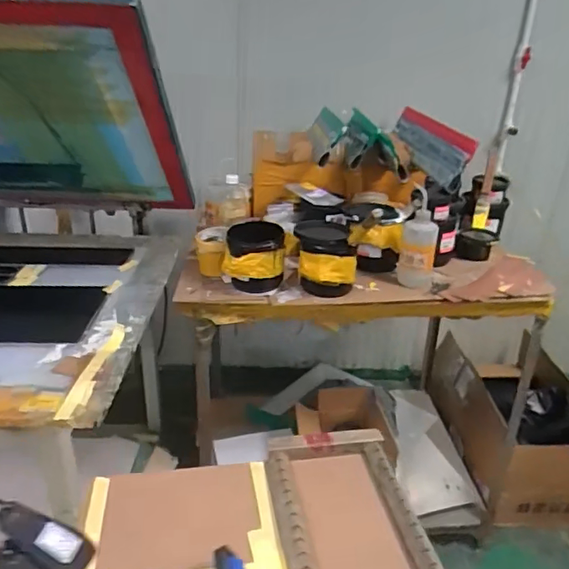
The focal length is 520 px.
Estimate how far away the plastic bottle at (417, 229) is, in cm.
117.3
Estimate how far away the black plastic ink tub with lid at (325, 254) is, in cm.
113.4
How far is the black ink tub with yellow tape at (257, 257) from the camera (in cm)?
113.8
